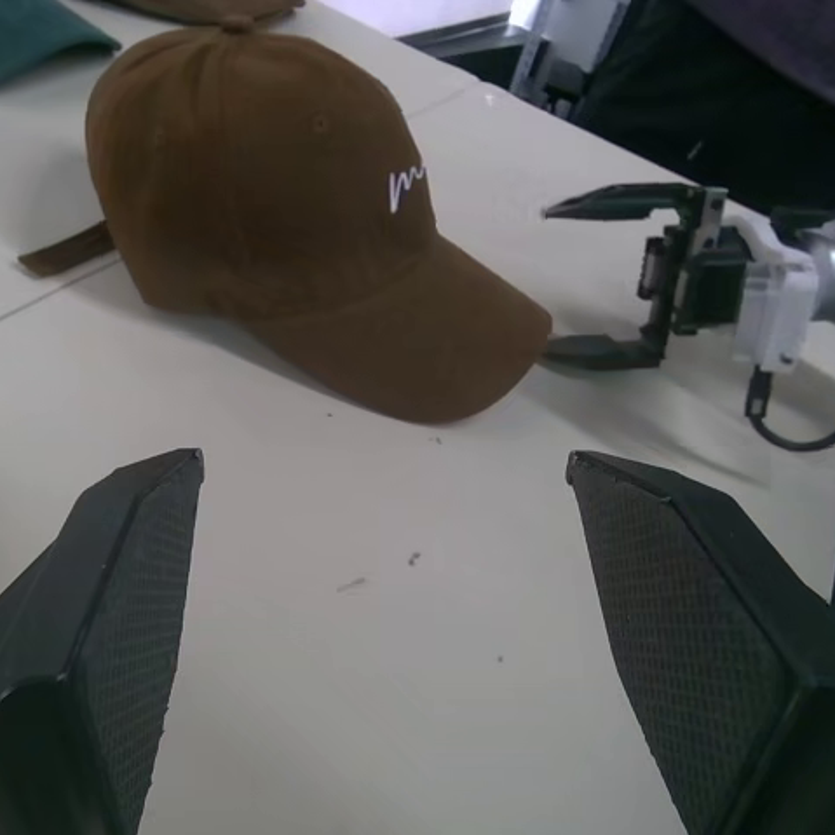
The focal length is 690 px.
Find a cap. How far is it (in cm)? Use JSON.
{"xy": [290, 211], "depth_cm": 31.8}
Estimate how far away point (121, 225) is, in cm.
33.3
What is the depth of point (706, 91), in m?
0.816
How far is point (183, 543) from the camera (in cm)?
9.4
